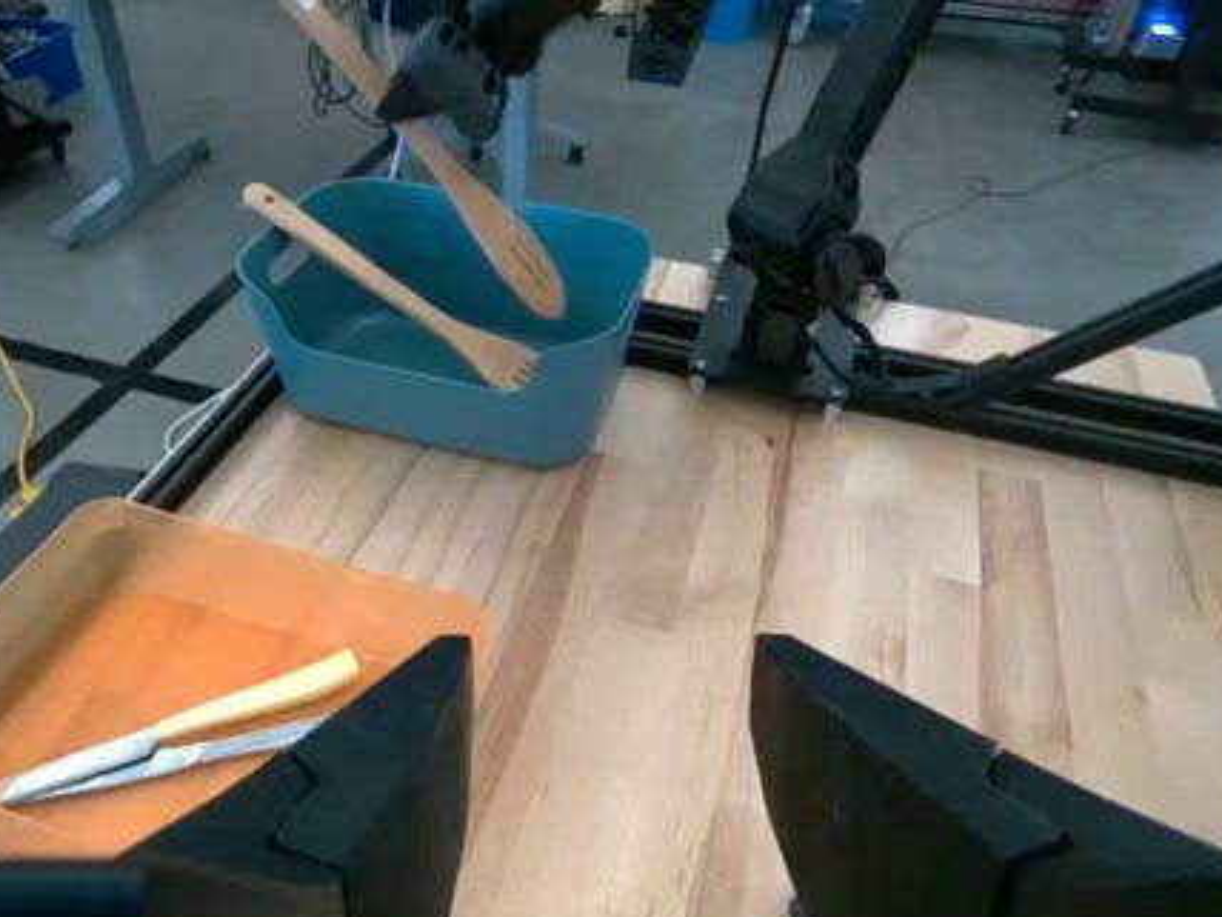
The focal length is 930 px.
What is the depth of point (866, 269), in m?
0.753
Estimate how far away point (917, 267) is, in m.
2.682
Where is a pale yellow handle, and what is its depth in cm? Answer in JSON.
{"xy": [306, 684], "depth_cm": 50.9}
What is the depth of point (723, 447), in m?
0.697
